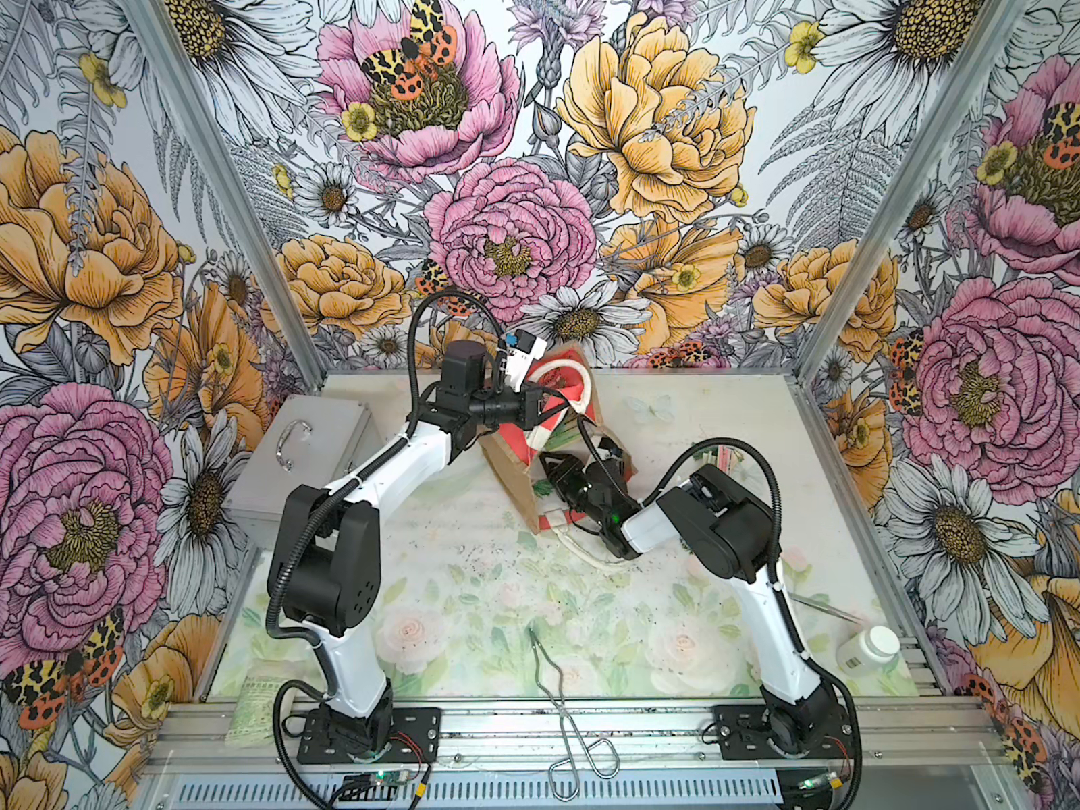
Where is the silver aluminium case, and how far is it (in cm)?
(335, 436), 91.4 cm
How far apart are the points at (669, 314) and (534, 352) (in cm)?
49.8
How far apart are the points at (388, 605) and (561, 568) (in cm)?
30.7
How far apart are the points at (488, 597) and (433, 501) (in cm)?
22.3
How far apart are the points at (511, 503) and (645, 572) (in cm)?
27.6
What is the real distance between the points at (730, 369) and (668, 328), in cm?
22.2
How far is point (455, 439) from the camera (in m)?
0.677
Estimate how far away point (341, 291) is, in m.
1.101
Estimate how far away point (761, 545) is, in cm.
60.6
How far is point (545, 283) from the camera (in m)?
1.087
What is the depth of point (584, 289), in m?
1.100
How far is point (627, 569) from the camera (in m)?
0.923
